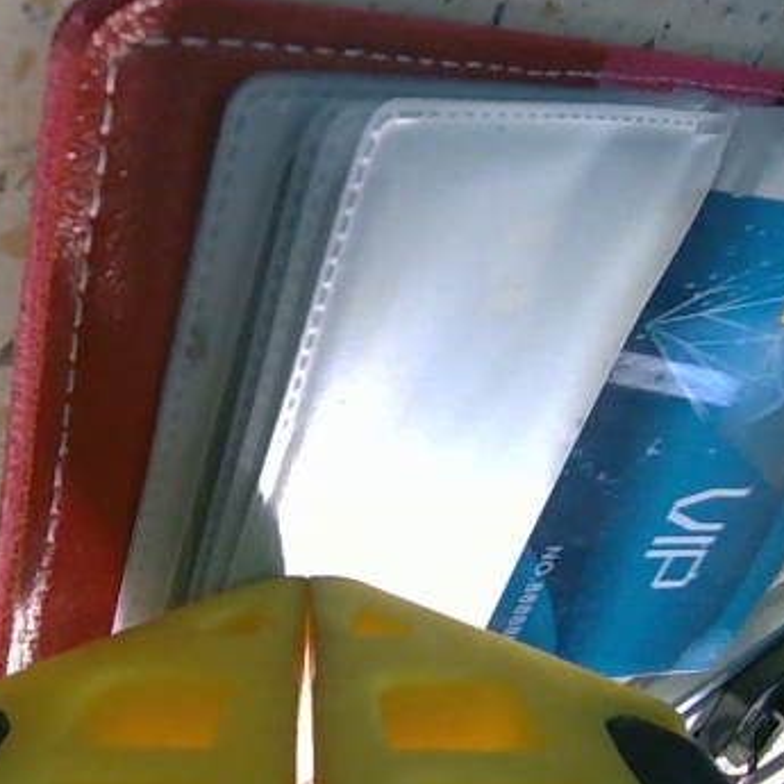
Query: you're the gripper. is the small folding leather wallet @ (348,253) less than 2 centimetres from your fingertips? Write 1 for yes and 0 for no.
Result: 0
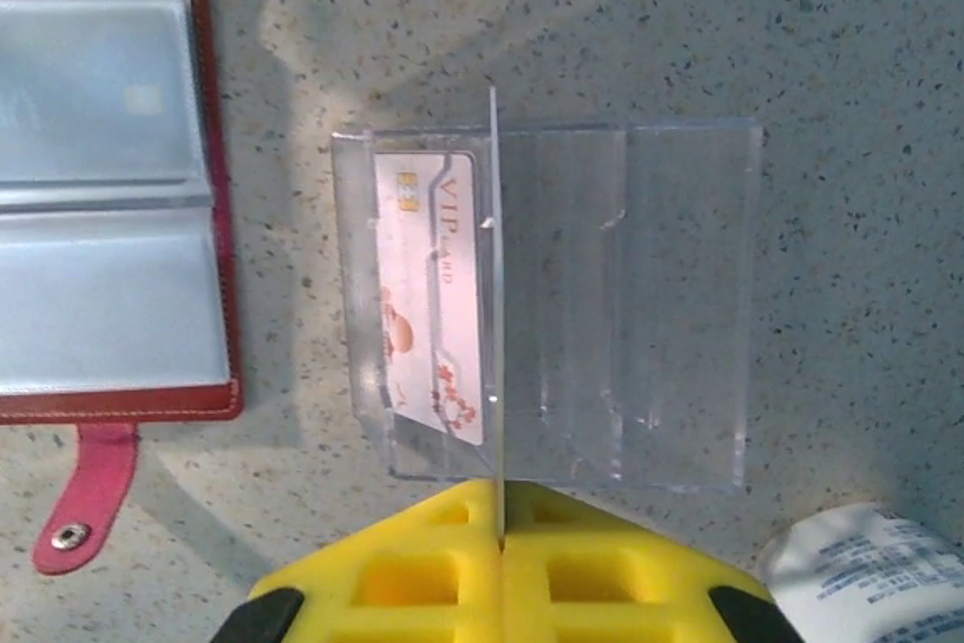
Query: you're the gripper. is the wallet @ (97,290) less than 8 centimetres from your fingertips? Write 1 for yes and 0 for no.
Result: 0
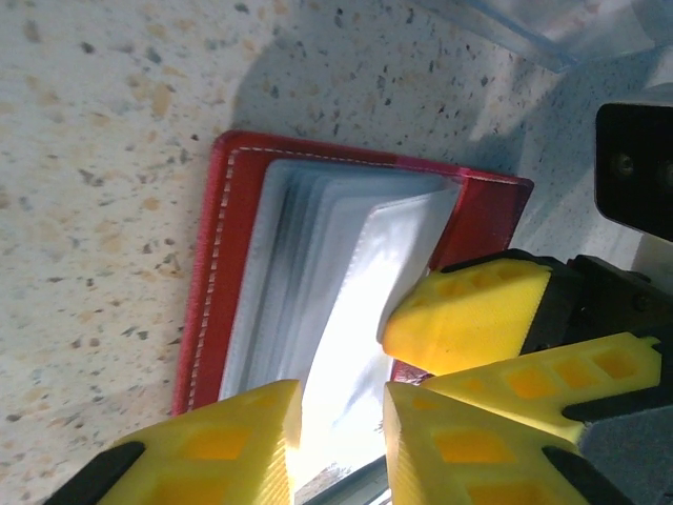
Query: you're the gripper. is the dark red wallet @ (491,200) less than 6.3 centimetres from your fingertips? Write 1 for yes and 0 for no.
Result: 0
